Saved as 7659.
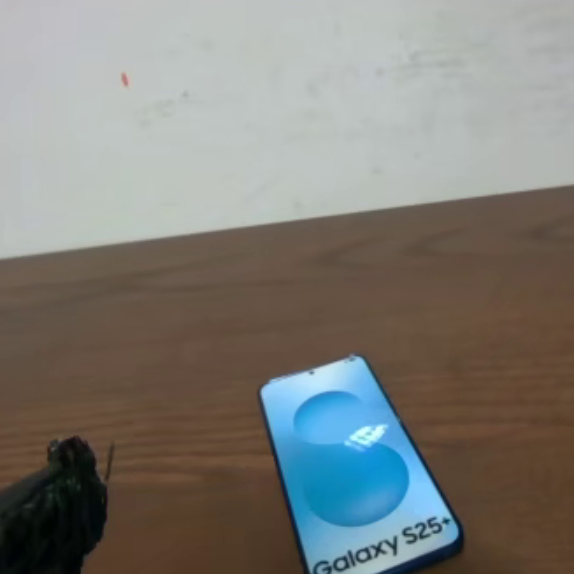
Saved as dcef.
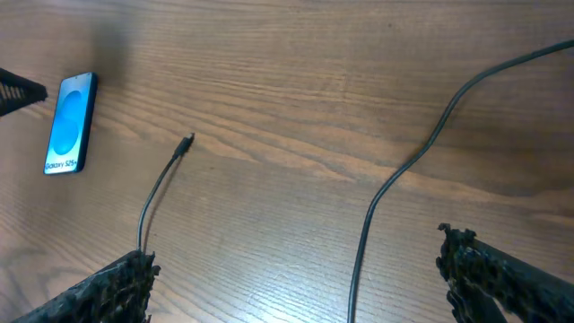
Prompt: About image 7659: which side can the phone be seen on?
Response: Right

